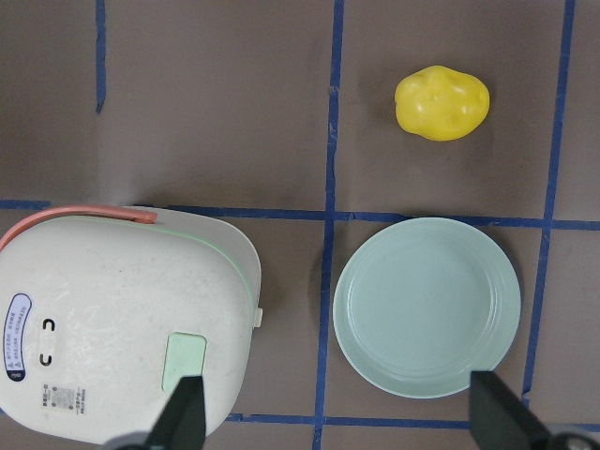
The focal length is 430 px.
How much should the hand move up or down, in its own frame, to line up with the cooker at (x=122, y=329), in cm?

Move 2.5 centimeters down.

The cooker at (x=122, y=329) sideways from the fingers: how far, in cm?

Approximately 13.5 centimeters left.

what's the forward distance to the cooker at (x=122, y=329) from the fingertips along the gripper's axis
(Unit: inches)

Roughly 5.3 inches ahead of the tips.

